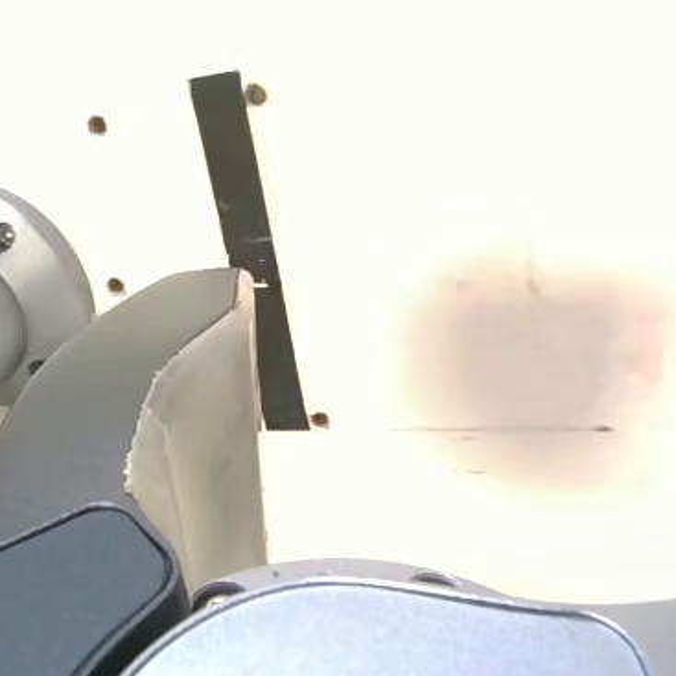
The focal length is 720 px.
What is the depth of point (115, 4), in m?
0.255
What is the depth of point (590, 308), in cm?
25.7
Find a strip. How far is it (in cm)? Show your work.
Position in the image: (251, 234)
Endpoints: (215, 75), (292, 429)
Apparent size = √((292 - 215)² + (429 - 75)²) = 362 px
Physical size ≈ 14.9 cm
Depth = focal length × physical size / apparent size = 720 × 14.9 / 362 = 29.6 cm
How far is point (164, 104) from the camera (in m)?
0.266
